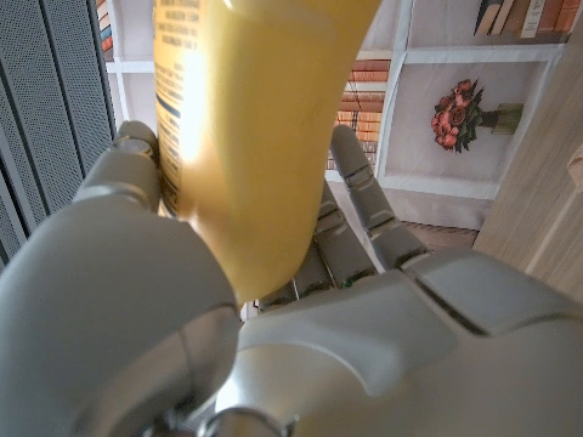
Question: Any idea how far the surface at [97, 117] is from the surface at [360, 118] (cm)? A rough figure will do.
Answer: 134 cm

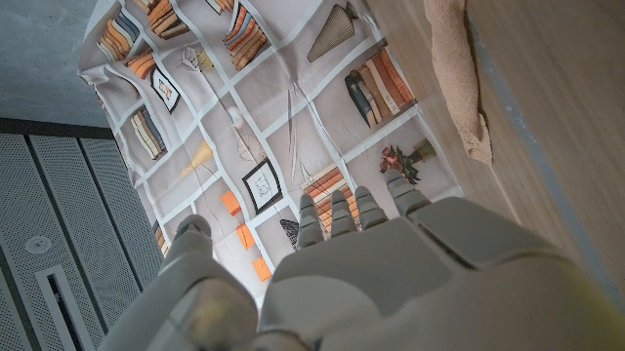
Question: Any idea how far the surface at [257, 226] is from the surface at [474, 160] (cm)? A rough figure will do.
Answer: 49 cm

